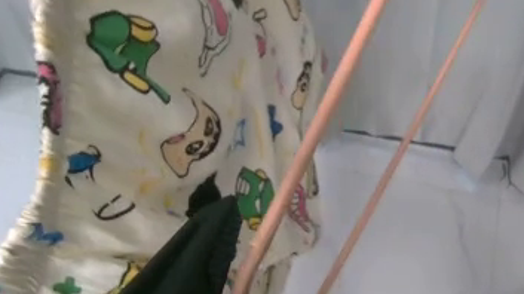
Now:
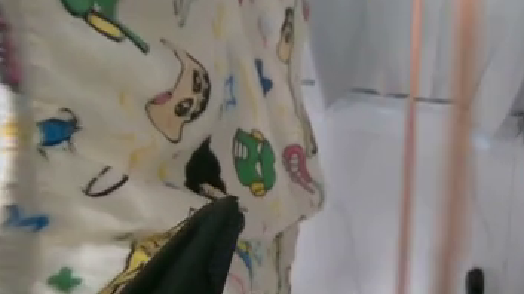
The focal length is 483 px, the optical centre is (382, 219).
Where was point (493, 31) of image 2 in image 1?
[479, 81]
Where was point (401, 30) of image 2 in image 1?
[393, 76]
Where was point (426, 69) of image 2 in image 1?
[416, 113]
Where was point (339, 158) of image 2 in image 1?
[329, 195]
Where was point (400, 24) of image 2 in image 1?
[391, 71]
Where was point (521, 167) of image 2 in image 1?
[506, 208]
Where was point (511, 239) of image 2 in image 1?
[495, 279]
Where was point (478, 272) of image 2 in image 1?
out of view
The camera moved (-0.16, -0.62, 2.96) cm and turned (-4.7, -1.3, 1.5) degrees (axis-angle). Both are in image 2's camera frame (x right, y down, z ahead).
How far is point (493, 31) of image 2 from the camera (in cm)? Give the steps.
Same point in image 1: (479, 81)
Lens distortion: small
Corrected for the turn = (479, 81) rotated by (4.7, 1.3, -1.5) degrees = (489, 33)
Shift in x = 489 - 493 = -4 px, too small to triangulate
Depth ≈ 101.1 cm
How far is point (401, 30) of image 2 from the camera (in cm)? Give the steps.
Same point in image 1: (393, 76)
Lens distortion: small
Corrected for the turn = (393, 76) rotated by (4.7, 1.3, -1.5) degrees = (400, 31)
Shift in x = 400 - 401 = -1 px, too small to triangulate
Depth ≈ 108.0 cm
